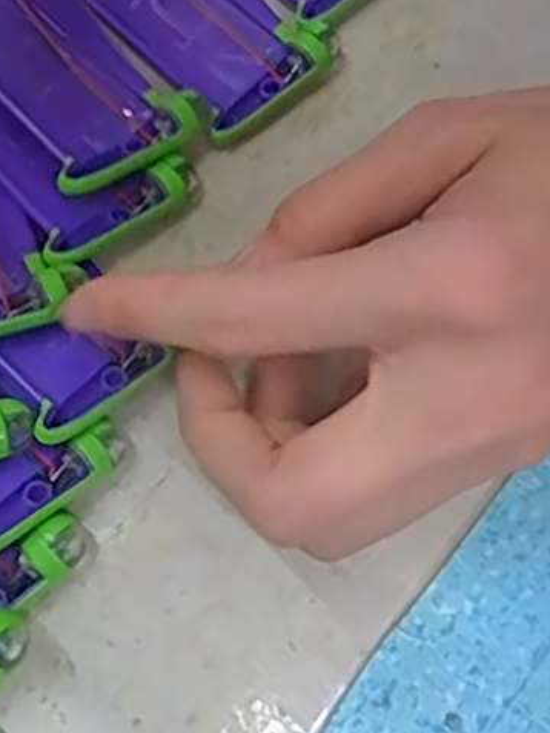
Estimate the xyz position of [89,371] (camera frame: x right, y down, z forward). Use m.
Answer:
(-0.043, 0.001, 0.214)

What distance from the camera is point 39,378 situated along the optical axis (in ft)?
0.69

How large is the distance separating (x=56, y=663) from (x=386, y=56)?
0.18 m

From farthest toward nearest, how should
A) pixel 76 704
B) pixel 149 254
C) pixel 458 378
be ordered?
pixel 149 254 > pixel 76 704 > pixel 458 378

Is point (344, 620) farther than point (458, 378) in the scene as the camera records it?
Yes

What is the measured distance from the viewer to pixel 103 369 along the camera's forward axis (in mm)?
214

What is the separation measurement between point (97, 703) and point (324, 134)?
0.15 m

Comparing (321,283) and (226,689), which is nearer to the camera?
(321,283)

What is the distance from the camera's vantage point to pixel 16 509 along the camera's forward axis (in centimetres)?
20.3

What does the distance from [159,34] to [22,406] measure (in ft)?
0.37

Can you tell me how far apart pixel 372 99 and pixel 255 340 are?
10.5cm

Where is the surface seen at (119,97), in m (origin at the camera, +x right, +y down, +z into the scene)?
(-0.040, -0.069, 0.235)

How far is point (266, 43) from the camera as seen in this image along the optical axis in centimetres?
24.7

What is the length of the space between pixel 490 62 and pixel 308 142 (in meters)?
0.06

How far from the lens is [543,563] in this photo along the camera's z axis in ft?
0.71

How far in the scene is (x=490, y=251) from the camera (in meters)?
0.17

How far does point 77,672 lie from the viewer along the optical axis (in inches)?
8.14

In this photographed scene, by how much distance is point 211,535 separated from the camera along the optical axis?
0.22m

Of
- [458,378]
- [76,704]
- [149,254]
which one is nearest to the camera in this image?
[458,378]

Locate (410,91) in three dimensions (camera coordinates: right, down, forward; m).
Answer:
(0.037, -0.075, 0.253)

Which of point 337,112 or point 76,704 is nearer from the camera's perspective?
point 76,704

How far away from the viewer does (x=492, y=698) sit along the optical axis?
210 mm
